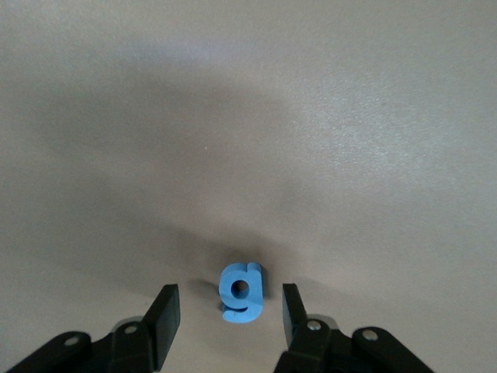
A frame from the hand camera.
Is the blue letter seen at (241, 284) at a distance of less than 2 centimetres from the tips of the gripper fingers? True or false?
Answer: True.
